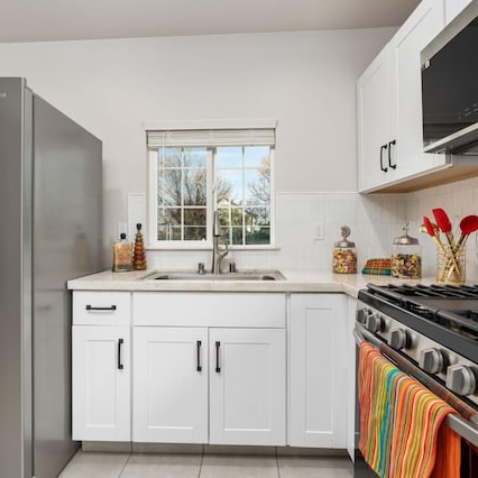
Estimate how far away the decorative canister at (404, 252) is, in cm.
197.9
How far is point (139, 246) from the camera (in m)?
2.508
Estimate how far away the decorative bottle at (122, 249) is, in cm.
240.4
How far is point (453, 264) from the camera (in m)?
1.716
